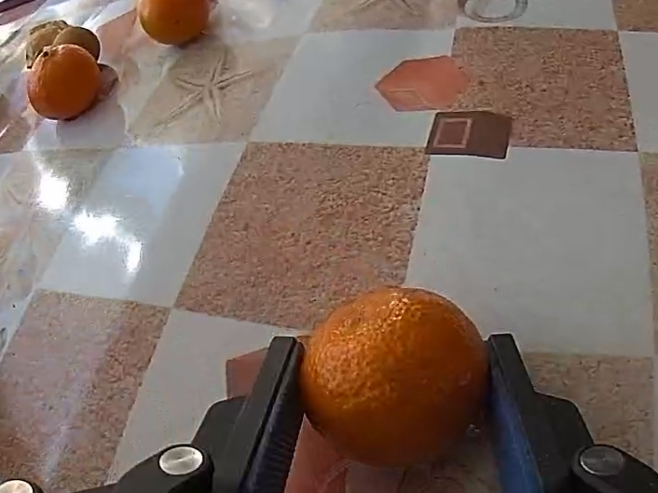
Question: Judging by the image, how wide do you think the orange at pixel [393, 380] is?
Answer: That'd be about 1.4in.

